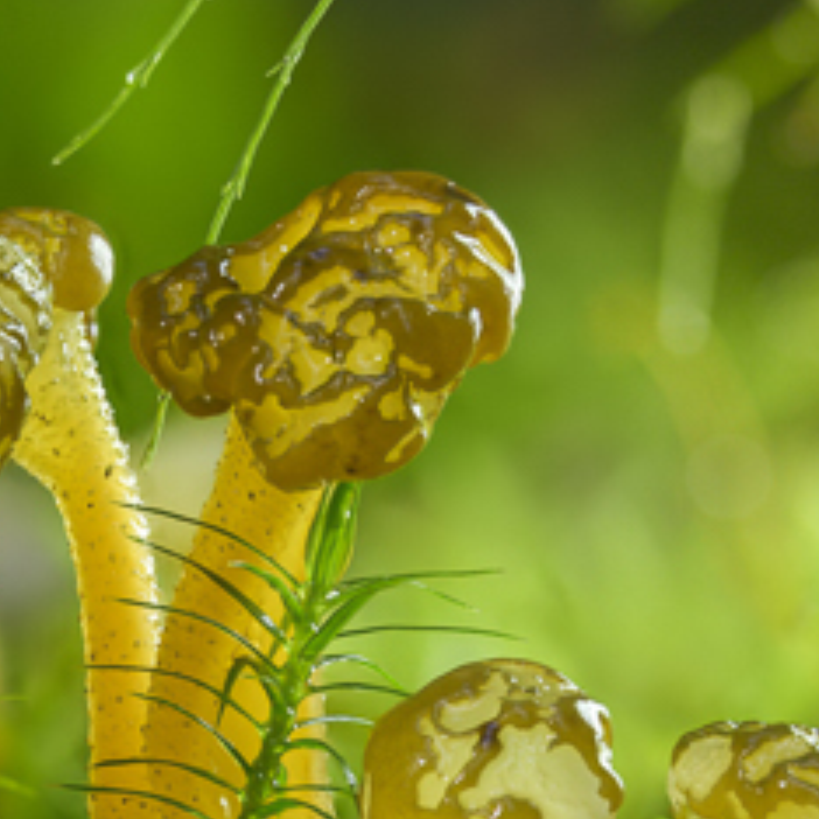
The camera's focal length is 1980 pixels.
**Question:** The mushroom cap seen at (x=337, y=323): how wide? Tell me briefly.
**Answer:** Width-wise, the mushroom cap seen at (x=337, y=323) comes in at 1.6 cm.

